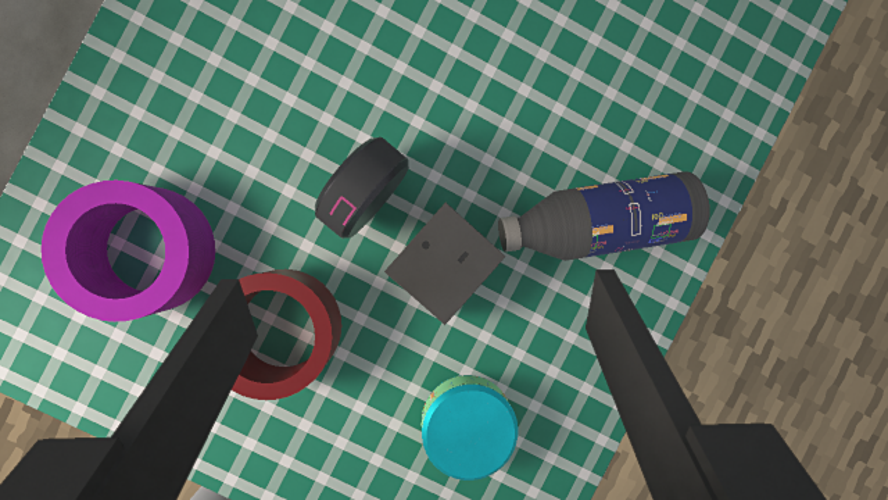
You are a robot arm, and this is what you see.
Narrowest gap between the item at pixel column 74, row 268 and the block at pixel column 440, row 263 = 6.1 in
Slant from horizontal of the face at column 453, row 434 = 0°
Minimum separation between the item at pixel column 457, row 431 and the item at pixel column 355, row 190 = 6.1 in
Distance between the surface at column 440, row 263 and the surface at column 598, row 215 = 5.3 in
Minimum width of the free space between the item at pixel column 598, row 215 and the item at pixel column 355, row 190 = 3.5 in
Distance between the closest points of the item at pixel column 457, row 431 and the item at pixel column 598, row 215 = 4.7 in
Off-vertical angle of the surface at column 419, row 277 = 90°
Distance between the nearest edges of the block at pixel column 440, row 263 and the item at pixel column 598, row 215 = 0.2 in
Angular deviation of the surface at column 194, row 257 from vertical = 1°
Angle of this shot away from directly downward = 4°
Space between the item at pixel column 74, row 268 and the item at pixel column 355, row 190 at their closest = 4.0 in
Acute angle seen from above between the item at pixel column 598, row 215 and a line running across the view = 9°
